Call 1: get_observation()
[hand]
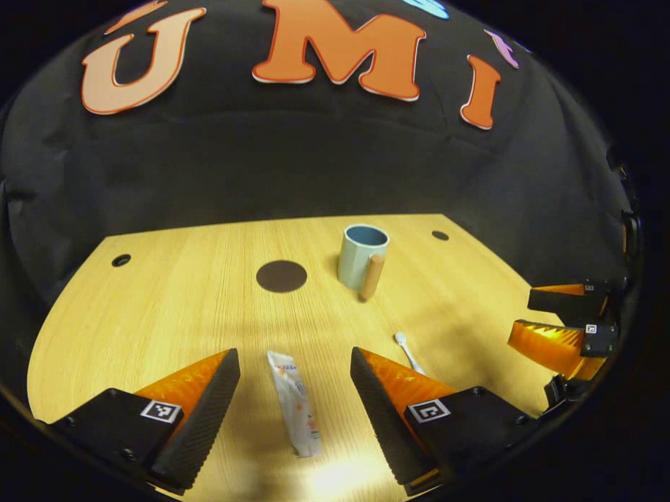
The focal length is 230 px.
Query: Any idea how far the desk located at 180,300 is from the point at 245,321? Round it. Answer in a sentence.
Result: Measured in 3D, the distance from the desk located at 180,300 to the point at 245,321 is 10 cm.
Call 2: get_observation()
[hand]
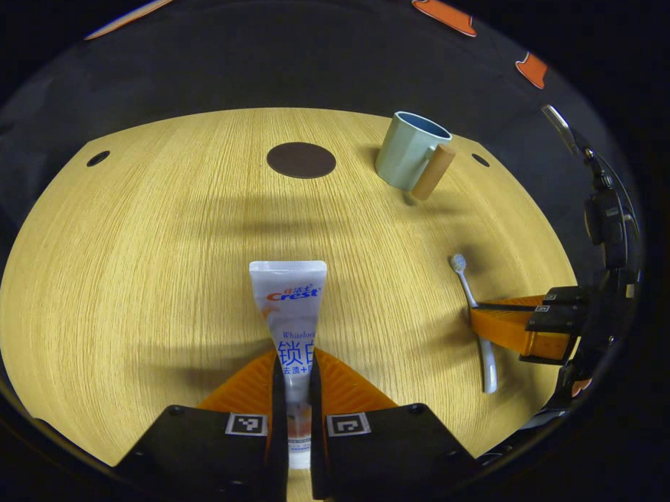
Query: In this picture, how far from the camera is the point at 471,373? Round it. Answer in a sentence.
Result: The depth of the point at 471,373 is 17 cm.
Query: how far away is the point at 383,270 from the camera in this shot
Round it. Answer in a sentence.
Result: The depth at the point at 383,270 is 21 cm.
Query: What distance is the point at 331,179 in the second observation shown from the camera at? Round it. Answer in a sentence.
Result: Measured from the camera, the point at 331,179 in the second observation shown is 26 cm away.
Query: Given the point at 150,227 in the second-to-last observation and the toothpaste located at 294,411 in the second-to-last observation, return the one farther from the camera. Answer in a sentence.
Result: Of the point at 150,227 in the second-to-last observation and the toothpaste located at 294,411 in the second-to-last observation, the more distant from the viewpoint is the point at 150,227 in the second-to-last observation.
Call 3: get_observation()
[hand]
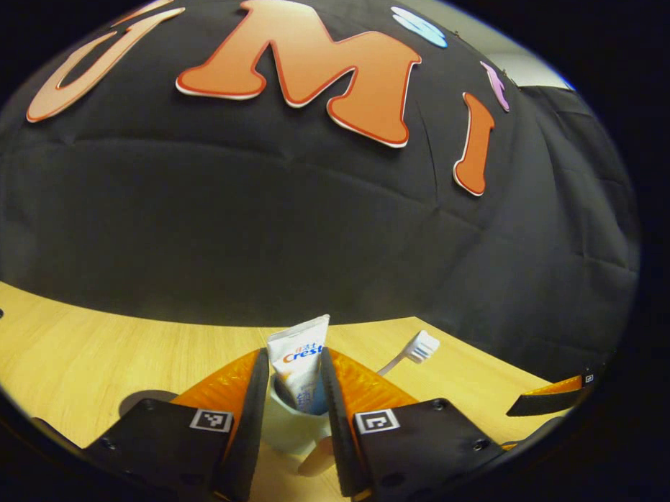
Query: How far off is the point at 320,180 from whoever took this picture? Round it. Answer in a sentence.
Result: Measured from the camera, the point at 320,180 is 34 cm away.
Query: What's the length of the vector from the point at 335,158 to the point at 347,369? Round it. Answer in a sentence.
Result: The distance from the point at 335,158 to the point at 347,369 is 33 cm.
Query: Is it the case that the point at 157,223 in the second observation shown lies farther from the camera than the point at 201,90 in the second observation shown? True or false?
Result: False.
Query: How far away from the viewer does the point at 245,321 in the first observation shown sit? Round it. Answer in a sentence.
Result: Measured from the camera, the point at 245,321 in the first observation shown is 25 cm away.
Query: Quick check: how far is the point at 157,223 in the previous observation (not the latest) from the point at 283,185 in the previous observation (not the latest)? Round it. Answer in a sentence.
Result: distance from the point at 157,223 in the previous observation (not the latest) to the point at 283,185 in the previous observation (not the latest) is roughly 14 cm
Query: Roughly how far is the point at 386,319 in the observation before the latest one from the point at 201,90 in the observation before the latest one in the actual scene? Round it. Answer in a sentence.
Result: The actual distance between the point at 386,319 in the observation before the latest one and the point at 201,90 in the observation before the latest one is close to 48 cm.
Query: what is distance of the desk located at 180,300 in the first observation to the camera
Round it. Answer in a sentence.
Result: The desk located at 180,300 in the first observation has a depth from the camera of 25 cm.
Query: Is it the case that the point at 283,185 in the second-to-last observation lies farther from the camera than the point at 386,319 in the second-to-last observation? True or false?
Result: True.
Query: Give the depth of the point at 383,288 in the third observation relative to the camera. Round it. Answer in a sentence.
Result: The distance from the camera to the point at 383,288 in the third observation is 51 cm.
